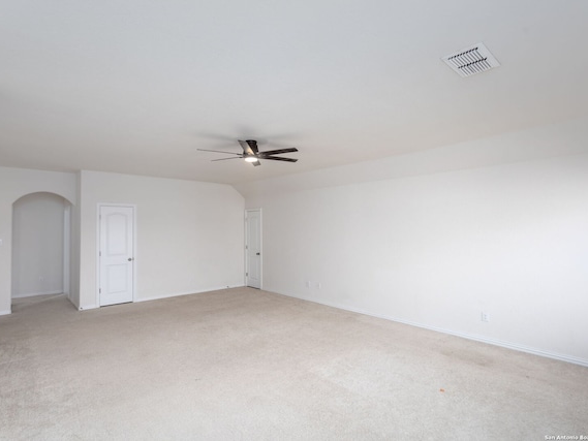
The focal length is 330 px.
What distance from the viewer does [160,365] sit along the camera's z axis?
3.78 metres

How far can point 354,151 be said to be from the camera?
15.6 ft

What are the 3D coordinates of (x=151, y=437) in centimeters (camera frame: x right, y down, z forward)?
(-105, 160, 248)

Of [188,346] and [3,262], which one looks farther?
[3,262]

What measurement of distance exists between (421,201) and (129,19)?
14.6ft

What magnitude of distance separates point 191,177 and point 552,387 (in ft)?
22.1

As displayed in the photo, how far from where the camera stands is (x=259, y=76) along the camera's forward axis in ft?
8.22

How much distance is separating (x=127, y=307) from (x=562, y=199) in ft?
23.5

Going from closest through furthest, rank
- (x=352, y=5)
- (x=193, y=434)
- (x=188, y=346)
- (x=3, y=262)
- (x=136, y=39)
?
(x=352, y=5) → (x=136, y=39) → (x=193, y=434) → (x=188, y=346) → (x=3, y=262)

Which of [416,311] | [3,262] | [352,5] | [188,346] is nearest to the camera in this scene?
[352,5]

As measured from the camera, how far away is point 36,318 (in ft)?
19.0

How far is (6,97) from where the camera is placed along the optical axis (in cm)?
291

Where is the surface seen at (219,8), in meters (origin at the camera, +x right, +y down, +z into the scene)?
(-0.38, -1.10, 1.73)

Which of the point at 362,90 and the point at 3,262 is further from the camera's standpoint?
the point at 3,262

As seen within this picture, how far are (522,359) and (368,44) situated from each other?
3870mm

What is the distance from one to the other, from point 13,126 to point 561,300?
255 inches

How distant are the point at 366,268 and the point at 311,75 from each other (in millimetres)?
4118

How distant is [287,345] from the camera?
4.33 m

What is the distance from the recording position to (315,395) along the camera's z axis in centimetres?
305

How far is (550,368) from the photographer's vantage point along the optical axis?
3541 millimetres

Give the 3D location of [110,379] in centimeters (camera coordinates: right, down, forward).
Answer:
(-187, 162, 343)

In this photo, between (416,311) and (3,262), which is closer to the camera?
(416,311)

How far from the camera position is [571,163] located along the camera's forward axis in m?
3.72
